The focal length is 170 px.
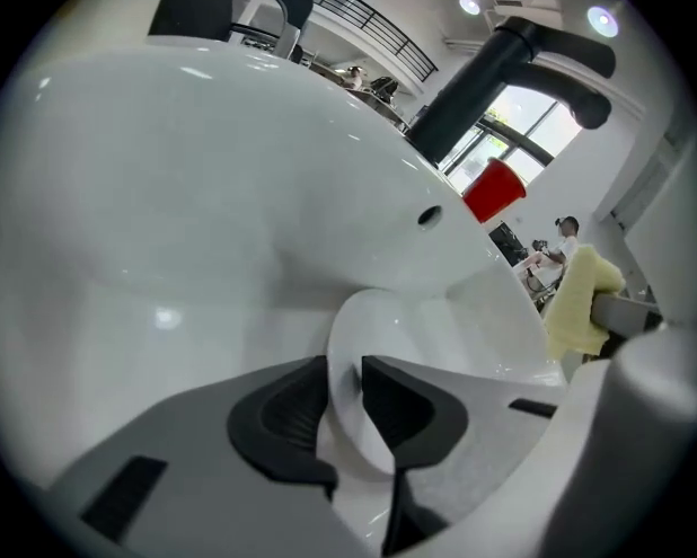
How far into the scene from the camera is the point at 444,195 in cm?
10.9

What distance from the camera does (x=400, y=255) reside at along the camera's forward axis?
0.14 meters

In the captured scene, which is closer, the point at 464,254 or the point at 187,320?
the point at 187,320

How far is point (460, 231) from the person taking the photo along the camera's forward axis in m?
0.14

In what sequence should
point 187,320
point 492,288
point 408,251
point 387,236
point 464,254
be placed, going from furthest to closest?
point 492,288 > point 464,254 > point 408,251 > point 387,236 > point 187,320

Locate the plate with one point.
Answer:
(376, 328)

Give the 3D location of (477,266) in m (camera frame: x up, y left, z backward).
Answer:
(0.018, -0.198, -0.226)

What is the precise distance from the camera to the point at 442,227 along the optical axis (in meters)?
0.13

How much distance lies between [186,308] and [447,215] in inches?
7.50

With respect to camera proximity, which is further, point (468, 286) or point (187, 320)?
point (468, 286)

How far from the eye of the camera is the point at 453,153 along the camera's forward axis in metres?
3.33

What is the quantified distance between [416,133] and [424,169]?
0.166 feet

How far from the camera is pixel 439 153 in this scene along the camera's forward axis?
112 millimetres

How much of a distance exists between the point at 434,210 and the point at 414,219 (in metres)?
0.02

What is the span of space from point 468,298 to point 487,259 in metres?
0.07

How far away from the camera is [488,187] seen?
169 mm

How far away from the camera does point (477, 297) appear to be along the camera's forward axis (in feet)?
0.81

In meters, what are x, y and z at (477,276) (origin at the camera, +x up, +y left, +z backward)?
(0.003, -0.217, -0.248)
